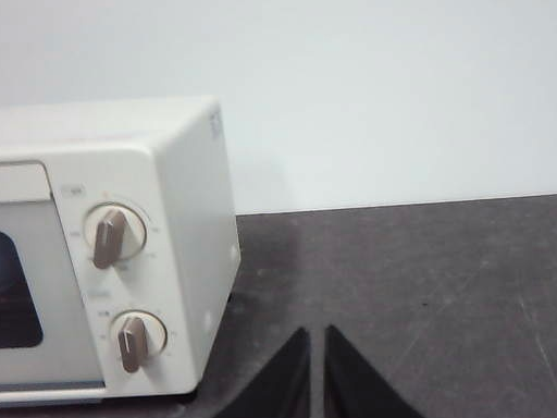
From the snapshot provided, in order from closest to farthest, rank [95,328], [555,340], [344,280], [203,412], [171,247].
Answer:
[171,247] → [95,328] → [203,412] → [555,340] → [344,280]

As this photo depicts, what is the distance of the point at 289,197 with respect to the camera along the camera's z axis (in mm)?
748

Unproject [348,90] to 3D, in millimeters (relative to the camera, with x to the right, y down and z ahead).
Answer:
(98, -165, 684)

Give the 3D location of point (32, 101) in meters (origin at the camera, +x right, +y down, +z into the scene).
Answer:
(-0.336, -0.146, 0.707)

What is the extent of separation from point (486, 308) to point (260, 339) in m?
0.22

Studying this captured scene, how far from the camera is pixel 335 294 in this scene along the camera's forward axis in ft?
1.68

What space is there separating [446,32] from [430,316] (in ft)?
1.30

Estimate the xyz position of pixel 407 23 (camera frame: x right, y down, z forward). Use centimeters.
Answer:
(17.0, -24.5, 64.7)

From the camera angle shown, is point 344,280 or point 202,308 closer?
point 202,308

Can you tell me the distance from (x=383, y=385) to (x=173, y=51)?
653mm

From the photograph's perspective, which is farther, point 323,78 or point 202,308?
point 323,78

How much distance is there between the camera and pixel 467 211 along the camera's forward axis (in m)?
0.70

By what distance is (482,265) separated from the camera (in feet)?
1.78

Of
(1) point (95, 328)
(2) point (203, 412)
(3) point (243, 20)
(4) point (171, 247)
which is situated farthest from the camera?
(3) point (243, 20)

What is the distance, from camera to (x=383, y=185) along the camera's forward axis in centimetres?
73.4

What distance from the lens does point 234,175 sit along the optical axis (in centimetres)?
73.8

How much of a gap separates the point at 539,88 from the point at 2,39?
2.377 feet

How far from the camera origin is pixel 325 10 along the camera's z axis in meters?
0.65

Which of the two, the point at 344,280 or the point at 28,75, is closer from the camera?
the point at 344,280

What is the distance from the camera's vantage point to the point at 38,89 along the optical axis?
0.70 metres

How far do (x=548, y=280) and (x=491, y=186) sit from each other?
0.26 meters

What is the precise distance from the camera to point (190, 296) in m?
0.34

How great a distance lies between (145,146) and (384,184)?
50.2 centimetres
